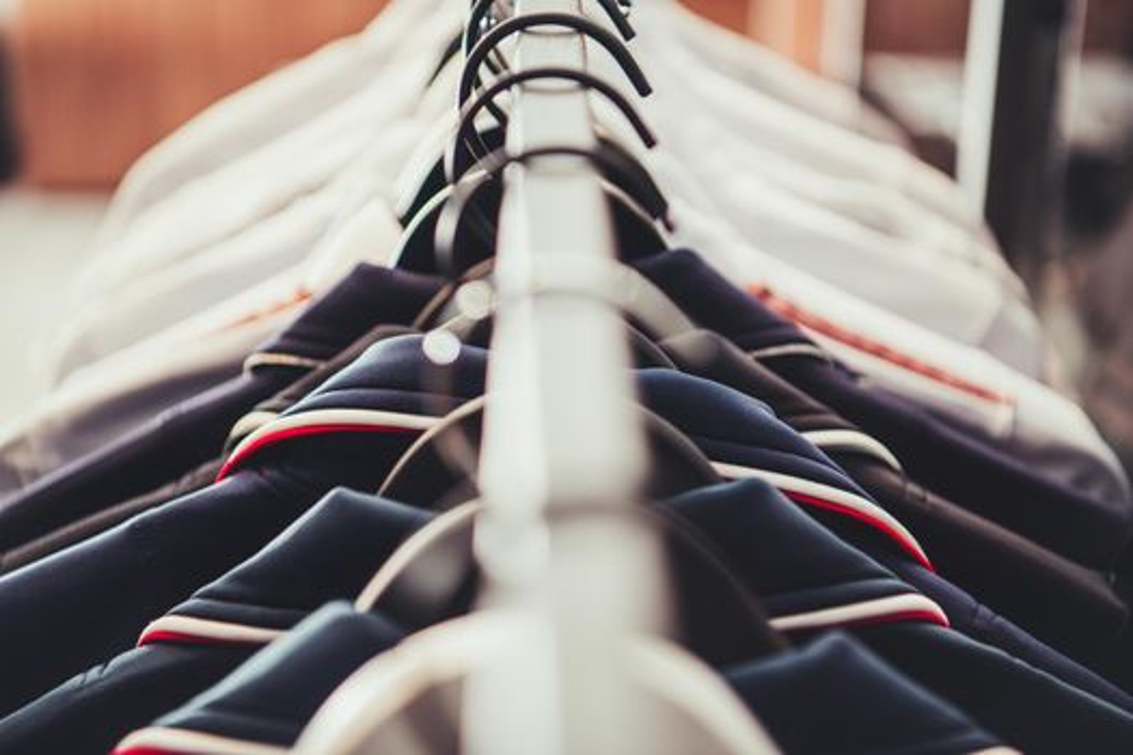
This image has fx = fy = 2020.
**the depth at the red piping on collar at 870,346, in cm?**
The camera is 88.3 centimeters from the red piping on collar at 870,346.

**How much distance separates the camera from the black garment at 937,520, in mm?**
Somewhere near 783 millimeters.

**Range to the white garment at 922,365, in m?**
I'd say 0.882 meters.

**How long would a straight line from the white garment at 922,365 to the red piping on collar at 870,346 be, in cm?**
About 2.4 centimeters apart.

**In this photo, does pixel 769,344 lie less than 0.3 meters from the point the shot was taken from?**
no

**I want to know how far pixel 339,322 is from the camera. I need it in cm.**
It's 76.9 centimeters away.

